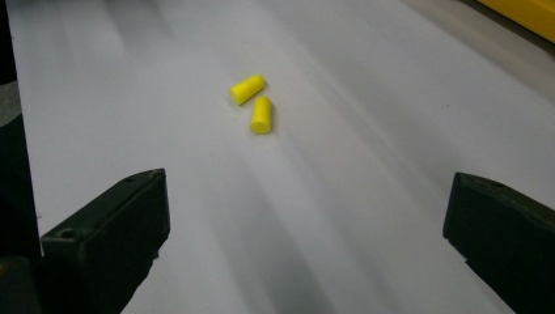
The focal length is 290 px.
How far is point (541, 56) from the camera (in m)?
0.180
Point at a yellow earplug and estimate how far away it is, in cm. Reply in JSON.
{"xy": [248, 88], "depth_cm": 18.7}
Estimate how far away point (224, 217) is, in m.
0.155
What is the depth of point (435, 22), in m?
0.206
